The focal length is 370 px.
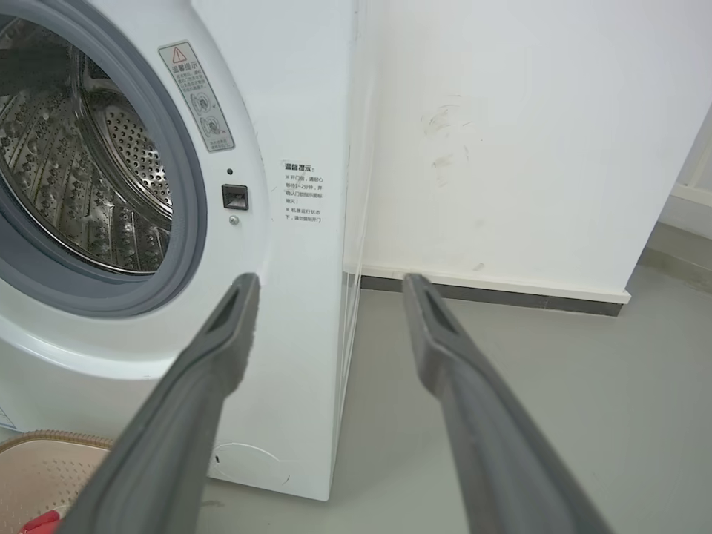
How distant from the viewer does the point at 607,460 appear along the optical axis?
2.130ft

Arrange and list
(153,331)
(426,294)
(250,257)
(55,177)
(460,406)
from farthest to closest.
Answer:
(55,177)
(153,331)
(250,257)
(426,294)
(460,406)

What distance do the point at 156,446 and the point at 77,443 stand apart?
0.555 m

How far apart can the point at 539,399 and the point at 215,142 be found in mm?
767

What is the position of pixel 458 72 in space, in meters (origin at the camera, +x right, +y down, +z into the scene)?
(0.209, -0.398, 0.752)

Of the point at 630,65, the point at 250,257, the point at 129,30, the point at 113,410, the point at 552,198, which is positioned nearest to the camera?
the point at 129,30

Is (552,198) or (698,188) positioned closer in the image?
(552,198)

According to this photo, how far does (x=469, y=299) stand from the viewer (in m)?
1.019

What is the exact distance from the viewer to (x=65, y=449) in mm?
450

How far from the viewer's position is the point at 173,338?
1.369ft

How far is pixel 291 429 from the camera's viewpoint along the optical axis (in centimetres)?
45.1

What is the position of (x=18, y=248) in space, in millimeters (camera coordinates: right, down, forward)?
(-427, -24, 415)

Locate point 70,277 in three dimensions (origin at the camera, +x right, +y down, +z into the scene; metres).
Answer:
(-0.370, 0.013, 0.437)

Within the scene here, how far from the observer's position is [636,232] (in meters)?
0.870

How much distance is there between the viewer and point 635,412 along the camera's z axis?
74.1 centimetres

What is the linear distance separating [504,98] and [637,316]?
69.4 centimetres

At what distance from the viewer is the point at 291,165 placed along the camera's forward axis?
10.84 inches

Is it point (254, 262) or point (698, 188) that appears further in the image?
point (698, 188)

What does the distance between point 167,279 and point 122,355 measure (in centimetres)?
16.1

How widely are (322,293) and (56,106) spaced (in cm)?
64.4

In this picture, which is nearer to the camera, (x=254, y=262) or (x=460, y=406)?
(x=460, y=406)

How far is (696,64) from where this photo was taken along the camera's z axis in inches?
27.11

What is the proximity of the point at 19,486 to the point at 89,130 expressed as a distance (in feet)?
2.054
